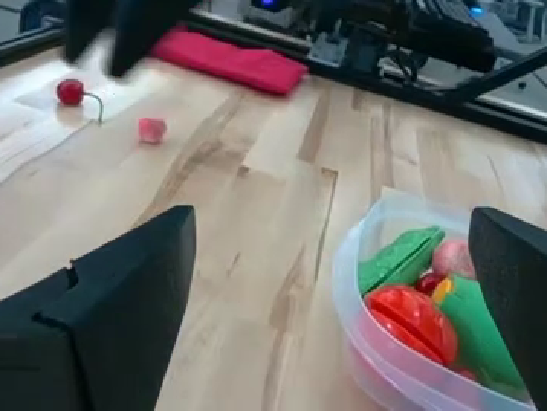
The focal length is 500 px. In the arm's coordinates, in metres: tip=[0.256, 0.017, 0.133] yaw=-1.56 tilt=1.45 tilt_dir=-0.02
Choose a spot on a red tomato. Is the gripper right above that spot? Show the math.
Red tomato: pixel (405, 312)
Going straight down, the gripper lands: below the image
Error right in the image ≈ 0.082 m
Error up in the image ≈ 0.103 m
Image right, in the arm's axes = (cos(yaw), sin(yaw)) = (cos(-1.56), sin(-1.56)) = (0.011, -1.000)
Image up, in the arm's axes = (-sin(yaw), cos(yaw)) = (1.000, 0.011)
Move = error right × image right + error up × image up = 0.082 × (0.011, -1.000) + 0.103 × (1.000, 0.011) = (0.104, -0.081) m
Target = tip + move = (0.256, 0.017) + (0.104, -0.081) = (0.360, -0.064) m
Length of the move = √(0.104² + (-0.081)²) = 0.132 m
Lined up (within 0.02 m)? 0.132 ≥ 0.02, so no
